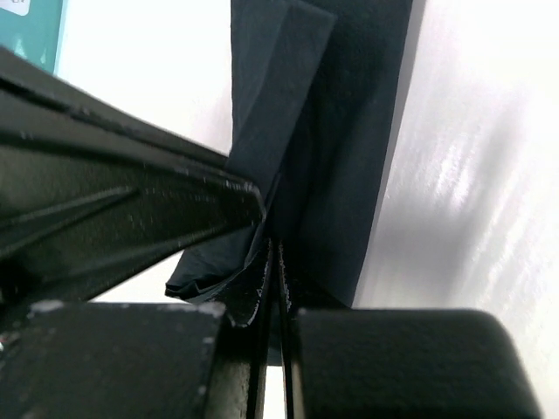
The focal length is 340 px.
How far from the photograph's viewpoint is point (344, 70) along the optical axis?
0.428 ft

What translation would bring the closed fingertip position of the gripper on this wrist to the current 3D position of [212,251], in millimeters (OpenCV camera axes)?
(-28, 1, 5)

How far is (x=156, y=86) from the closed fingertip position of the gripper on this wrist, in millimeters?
137

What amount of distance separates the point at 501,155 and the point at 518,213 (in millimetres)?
20

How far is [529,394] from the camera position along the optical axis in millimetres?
30

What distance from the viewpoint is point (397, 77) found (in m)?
0.127

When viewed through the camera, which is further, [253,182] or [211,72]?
[211,72]

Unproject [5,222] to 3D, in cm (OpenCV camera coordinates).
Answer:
(-6.8, 0.3, 8.3)

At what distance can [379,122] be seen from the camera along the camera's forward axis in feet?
0.420

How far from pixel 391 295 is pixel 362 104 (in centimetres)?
7.7

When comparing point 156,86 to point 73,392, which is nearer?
point 73,392

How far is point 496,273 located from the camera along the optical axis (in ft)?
0.384

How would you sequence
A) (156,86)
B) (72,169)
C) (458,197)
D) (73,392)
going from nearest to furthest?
1. (73,392)
2. (72,169)
3. (458,197)
4. (156,86)

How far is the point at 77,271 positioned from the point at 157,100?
5.76 inches

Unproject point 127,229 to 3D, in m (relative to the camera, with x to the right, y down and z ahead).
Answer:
(-0.042, 0.005, 0.093)

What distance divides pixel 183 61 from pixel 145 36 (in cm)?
4.3

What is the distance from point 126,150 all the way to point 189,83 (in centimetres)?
12.9

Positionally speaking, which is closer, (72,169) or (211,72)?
(72,169)

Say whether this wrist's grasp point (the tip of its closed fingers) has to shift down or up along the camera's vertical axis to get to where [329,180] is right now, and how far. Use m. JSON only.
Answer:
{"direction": "up", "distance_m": 0.029}

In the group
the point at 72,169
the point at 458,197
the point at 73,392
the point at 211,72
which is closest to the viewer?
the point at 73,392

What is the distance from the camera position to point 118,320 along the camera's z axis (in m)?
0.033

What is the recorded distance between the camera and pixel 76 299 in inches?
3.73

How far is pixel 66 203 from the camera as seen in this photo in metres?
0.084

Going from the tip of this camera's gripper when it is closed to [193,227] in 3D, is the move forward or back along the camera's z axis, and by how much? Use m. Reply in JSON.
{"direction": "back", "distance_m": 0.051}

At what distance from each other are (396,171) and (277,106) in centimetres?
6.1

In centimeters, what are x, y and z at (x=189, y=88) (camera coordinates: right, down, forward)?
(-5.3, -7.0, 19.7)

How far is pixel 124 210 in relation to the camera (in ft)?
0.292
